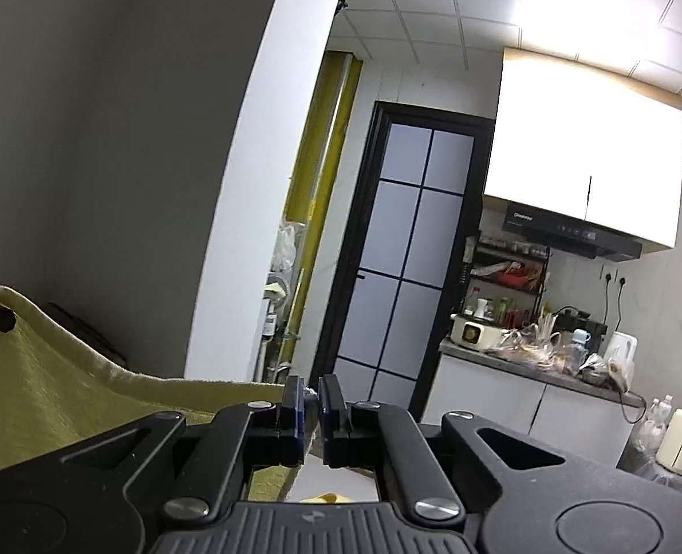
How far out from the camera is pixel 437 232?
2.298 metres

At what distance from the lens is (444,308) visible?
2249 millimetres

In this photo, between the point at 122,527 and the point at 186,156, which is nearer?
the point at 122,527

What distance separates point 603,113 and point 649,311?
104.2 centimetres

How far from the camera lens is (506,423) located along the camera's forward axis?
164.9cm

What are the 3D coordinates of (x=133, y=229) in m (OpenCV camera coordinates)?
(-0.414, -0.098, 0.777)

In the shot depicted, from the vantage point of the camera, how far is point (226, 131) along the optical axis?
0.711 m

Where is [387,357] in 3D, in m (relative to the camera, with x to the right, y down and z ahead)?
(0.266, 0.458, 2.380)

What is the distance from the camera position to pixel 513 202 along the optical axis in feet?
5.819

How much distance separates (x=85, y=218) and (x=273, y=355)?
170.9cm

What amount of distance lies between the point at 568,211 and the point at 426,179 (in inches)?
34.55

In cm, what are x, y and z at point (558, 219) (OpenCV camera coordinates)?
(97.5, -25.9, 171.5)

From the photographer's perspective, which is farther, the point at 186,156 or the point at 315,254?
the point at 315,254

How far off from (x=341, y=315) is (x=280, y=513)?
238.8 centimetres

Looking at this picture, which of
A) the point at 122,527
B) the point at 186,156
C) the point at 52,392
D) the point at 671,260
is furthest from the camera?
the point at 671,260

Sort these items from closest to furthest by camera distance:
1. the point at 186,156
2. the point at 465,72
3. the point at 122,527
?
the point at 122,527, the point at 186,156, the point at 465,72

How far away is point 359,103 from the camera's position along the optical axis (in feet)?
8.030

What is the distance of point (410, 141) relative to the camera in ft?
7.741

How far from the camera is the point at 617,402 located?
1.461 metres

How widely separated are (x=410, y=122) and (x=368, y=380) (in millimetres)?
1524

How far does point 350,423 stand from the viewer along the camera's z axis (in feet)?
0.326

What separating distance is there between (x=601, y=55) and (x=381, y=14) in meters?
1.085

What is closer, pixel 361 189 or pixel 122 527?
pixel 122 527
